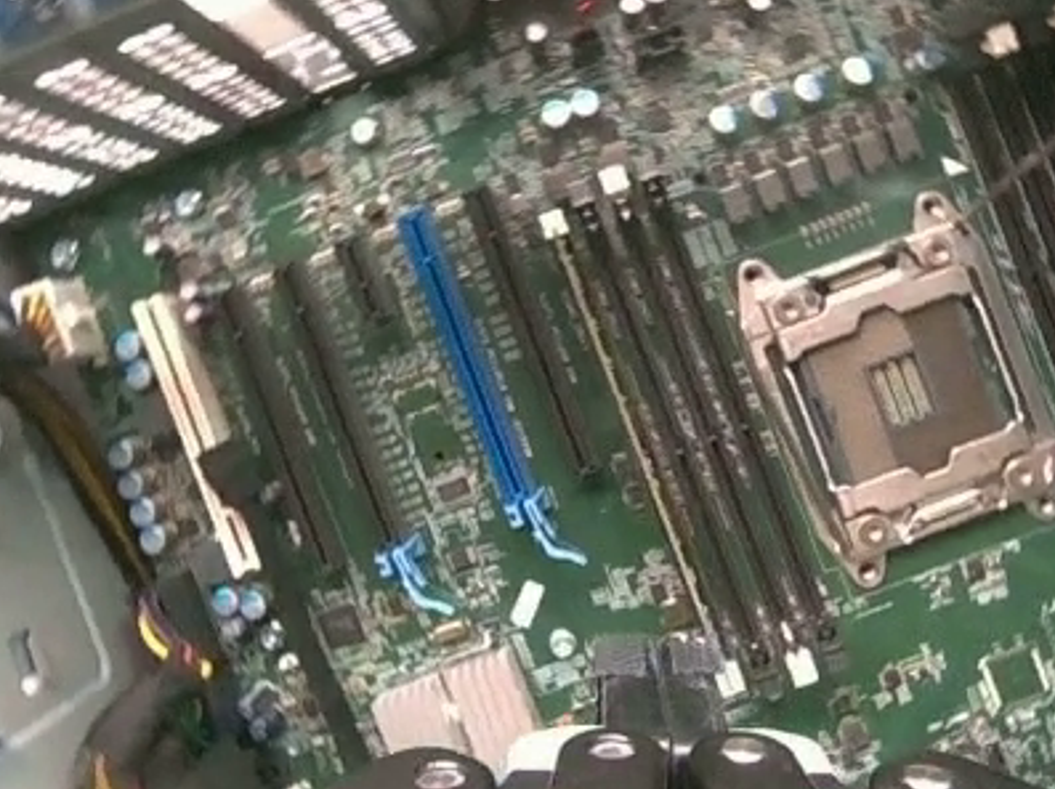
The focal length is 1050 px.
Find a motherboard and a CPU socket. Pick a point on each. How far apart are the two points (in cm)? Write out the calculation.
Motherboard: at (729, 328), depth ~ 31.0 cm
CPU socket: at (888, 354), depth ~ 30.6 cm
Difference across the image ~ 4.7 cm
Depth difference = 31.0 - 30.6 = 0.4 cm
Straight-line distance = sqrt(difference across the image**2 + depth difference**2) = sqrt(4.7**2 + 0.4**2) = 4.7 cm
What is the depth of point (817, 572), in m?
0.310
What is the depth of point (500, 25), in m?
0.312
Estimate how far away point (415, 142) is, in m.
0.314
